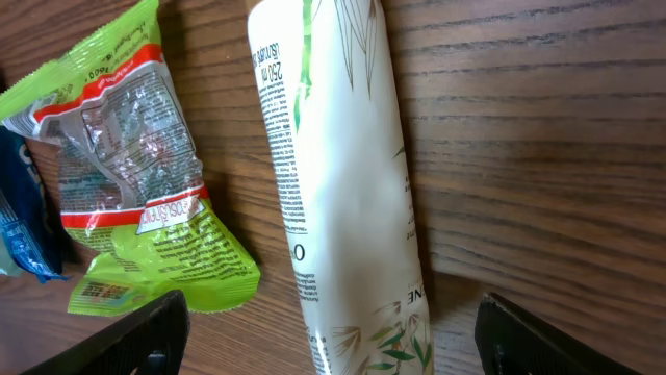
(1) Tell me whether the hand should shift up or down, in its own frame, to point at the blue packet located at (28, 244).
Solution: down
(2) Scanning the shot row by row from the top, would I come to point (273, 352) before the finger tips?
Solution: no
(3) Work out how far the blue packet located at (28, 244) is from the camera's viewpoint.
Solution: 26.3 cm
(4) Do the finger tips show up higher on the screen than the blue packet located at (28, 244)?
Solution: no
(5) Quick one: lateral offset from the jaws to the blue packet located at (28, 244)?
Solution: 23.8 cm left
